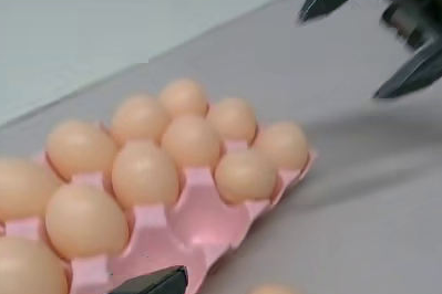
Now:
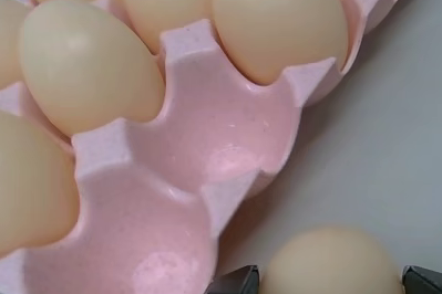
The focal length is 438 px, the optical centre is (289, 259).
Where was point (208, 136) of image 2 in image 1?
[150, 268]
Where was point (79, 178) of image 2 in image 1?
[73, 286]
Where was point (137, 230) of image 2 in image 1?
out of view
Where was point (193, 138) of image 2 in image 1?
[140, 268]
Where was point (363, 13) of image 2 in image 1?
[252, 217]
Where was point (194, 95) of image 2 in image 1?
[147, 244]
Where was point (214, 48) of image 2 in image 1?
[165, 222]
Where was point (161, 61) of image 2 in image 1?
[130, 220]
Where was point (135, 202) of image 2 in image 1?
out of view
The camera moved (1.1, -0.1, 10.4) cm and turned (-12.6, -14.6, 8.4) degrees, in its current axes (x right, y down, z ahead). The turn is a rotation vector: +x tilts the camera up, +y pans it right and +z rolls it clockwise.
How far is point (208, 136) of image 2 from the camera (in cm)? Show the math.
Same point in image 1: (150, 268)
Lens distortion: small
With the camera's turn undone = (150, 268) rotated by (12.6, 14.6, -8.4) degrees = (261, 184)
Disparity in x = 261 − 208 = 53 px
Pixels from centre = 261 − 289 = -28 px
Depth = (focal length × move right − pixels from centre × move ahead) / disparity = (438 × 1.1 − (-28) × 10.4) / 53 = (481.8 − (-291.2)) / 53 = 773 / 53 = 14.6 cm
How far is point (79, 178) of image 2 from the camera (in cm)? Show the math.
Same point in image 1: (73, 286)
Lens distortion: small
With the camera's turn undone = (73, 286) rotated by (12.6, 14.6, -8.4) degrees = (197, 212)
Disparity in x = 197 − 79 = 118 px
Pixels from centre = 197 − 289 = -92 px
Depth = (focal length × move right − pixels from centre × move ahead) / disparity = (438 × 1.1 − (-92) × 10.4) / 118 = (481.8 − (-956.8)) / 118 = 1438.6 / 118 = 12.2 cm
